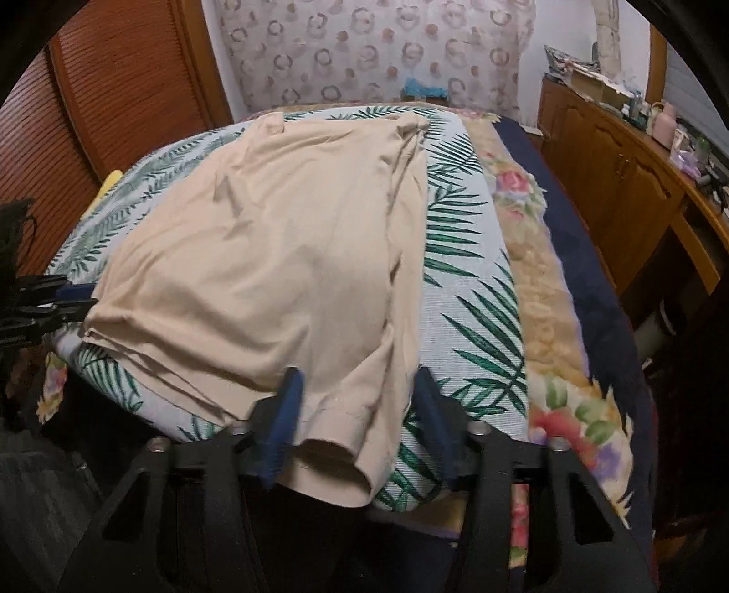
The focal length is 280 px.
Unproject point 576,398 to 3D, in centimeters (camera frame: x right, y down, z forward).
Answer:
(35.2, 15.5, 32.9)

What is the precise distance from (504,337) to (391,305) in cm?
6.5

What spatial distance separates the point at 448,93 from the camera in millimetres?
1500

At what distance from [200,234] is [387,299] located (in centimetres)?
14.2

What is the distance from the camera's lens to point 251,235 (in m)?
0.161

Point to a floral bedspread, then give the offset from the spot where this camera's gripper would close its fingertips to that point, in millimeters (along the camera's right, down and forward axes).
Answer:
[538,292], offset (346, -57, 329)

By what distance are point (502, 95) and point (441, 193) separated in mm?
2089

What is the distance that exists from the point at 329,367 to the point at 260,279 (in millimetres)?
57

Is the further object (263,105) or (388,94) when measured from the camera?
(263,105)

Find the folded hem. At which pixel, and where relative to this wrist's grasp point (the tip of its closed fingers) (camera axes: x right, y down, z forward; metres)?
[336, 465], offset (-0.010, 0.032, -0.025)

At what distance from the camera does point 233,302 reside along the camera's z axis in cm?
13.0

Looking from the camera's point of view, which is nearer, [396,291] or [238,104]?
[396,291]

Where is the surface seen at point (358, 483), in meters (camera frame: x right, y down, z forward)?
(0.000, 0.075, 0.099)

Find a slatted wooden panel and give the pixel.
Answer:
(114, 119)

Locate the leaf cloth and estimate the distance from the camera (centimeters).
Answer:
(474, 292), 15.4 centimeters

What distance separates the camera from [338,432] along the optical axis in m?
0.094

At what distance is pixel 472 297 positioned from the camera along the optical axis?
0.152m

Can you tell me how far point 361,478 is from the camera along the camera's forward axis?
0.329ft

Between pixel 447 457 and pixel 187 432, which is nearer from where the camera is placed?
pixel 447 457

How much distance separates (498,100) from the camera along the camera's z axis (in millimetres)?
1450

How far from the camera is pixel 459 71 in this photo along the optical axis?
4.508ft
